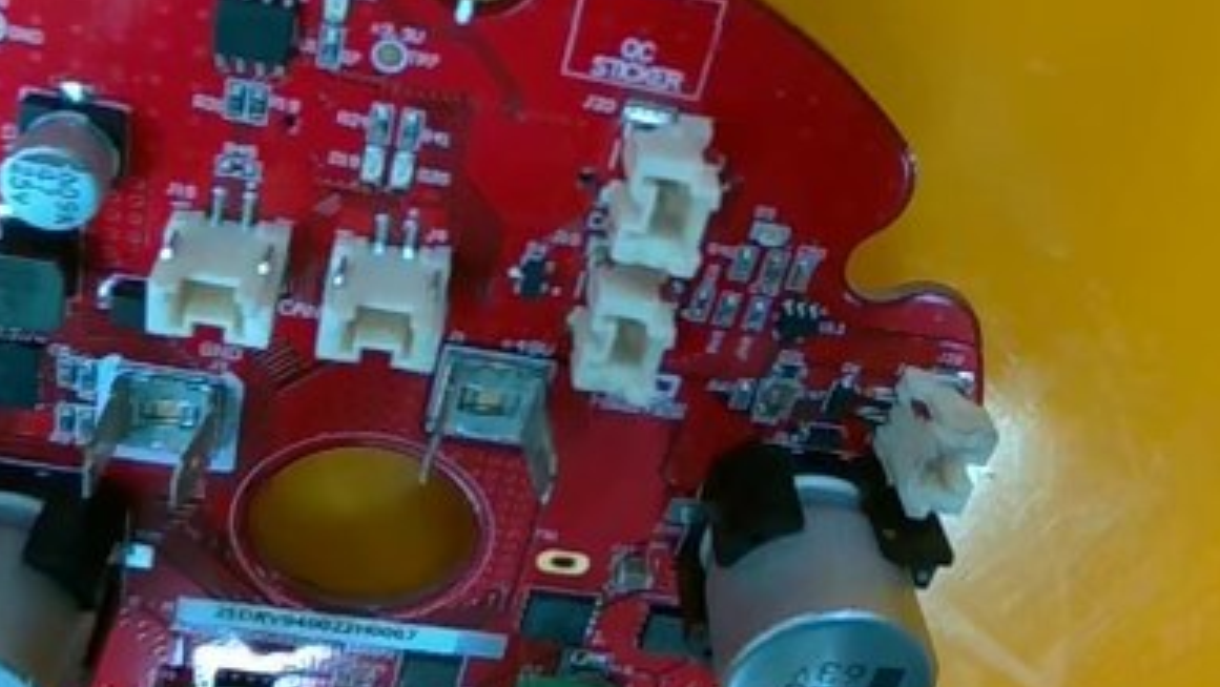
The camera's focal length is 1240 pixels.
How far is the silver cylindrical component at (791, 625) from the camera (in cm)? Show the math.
Real span ≈ 1.5 cm
Edges: (712, 652), (910, 586)
Span in pixels = √((910 − 712)² + (652 − 586)²) = 209 px
Depth = focal length × real span / span in pixels = 1240 × 1.5 / 209 = 8.9 cm
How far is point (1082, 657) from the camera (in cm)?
12.3
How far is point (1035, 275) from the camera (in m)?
0.107
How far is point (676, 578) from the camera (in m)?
0.105
